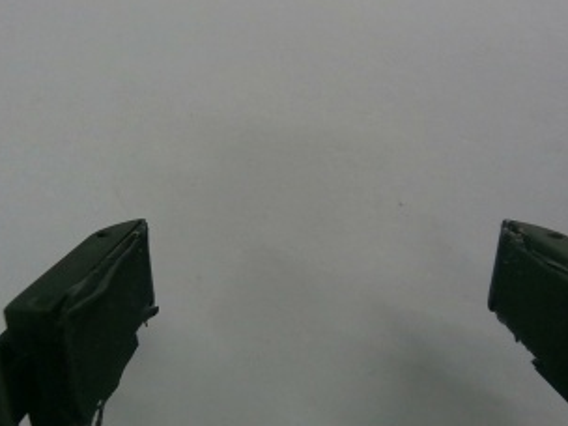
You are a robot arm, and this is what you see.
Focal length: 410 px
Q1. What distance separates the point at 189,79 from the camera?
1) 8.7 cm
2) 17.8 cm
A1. 2

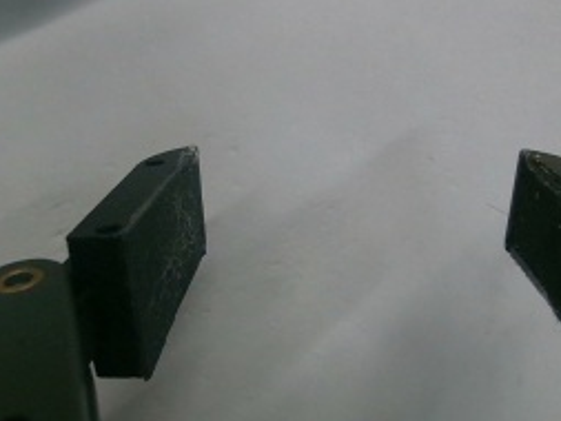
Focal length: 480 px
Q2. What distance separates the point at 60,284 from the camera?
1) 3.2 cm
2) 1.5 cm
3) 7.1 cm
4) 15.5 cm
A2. 3

